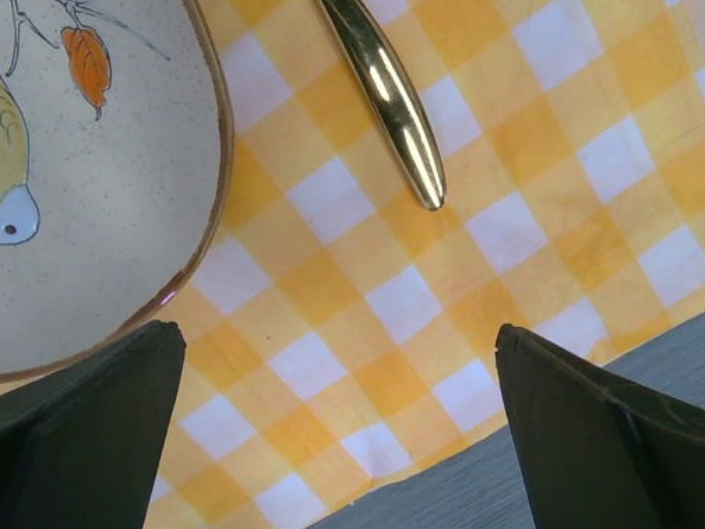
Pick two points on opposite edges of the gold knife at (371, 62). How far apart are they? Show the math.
Actual size ~ 1.6 cm
Edge pixels: (354, 71), (394, 51)
Apparent size = sqrt((394 - 354)**2 + (71 - 51)**2) = 45 px
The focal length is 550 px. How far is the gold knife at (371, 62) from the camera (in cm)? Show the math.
Distance from the camera = focal length * actual size / apparent size = 550 * 1.6 / 45 = 19.6 cm
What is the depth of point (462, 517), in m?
0.277
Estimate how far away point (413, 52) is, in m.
0.194
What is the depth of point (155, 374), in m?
0.129
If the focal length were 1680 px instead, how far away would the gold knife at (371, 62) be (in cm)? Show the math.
Distance from the camera = focal length * actual size / apparent size = 1680 * 1.6 / 45 = 59.7 cm
